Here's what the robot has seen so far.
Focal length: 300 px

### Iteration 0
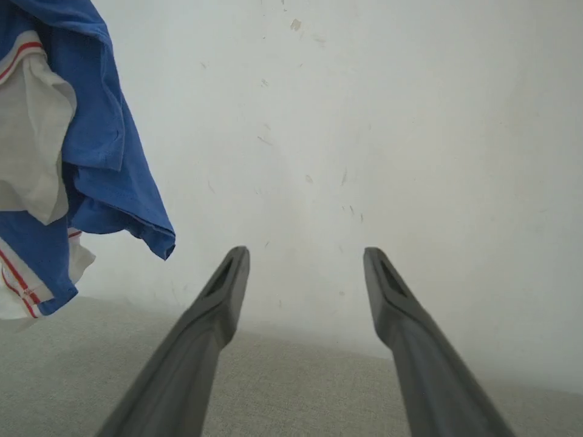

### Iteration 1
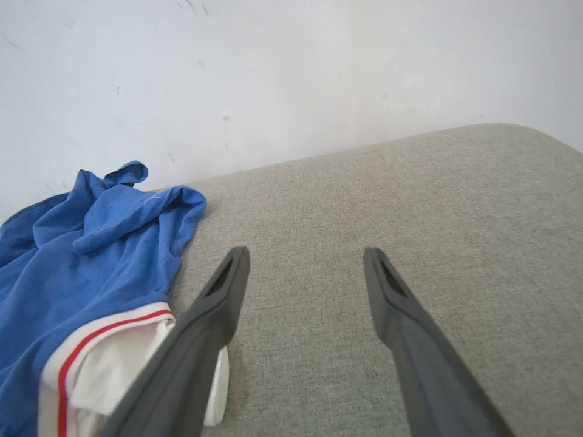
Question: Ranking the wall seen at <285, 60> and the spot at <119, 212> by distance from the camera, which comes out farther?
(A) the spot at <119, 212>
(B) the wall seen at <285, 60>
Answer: B

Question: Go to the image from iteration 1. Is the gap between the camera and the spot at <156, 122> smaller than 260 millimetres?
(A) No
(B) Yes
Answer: A

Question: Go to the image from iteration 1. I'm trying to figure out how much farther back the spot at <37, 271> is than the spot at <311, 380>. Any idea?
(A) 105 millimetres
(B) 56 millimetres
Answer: A

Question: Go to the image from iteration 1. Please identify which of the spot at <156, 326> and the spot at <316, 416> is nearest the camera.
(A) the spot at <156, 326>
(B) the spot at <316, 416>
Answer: B

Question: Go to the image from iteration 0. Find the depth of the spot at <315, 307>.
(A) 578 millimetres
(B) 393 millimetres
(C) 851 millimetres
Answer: A

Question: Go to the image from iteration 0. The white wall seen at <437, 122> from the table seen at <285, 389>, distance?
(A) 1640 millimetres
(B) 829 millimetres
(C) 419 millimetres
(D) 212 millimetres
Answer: C

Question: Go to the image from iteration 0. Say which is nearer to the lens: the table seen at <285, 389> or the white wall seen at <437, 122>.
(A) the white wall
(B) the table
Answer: B

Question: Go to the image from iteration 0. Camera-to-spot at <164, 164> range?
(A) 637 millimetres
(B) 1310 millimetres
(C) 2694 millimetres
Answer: A

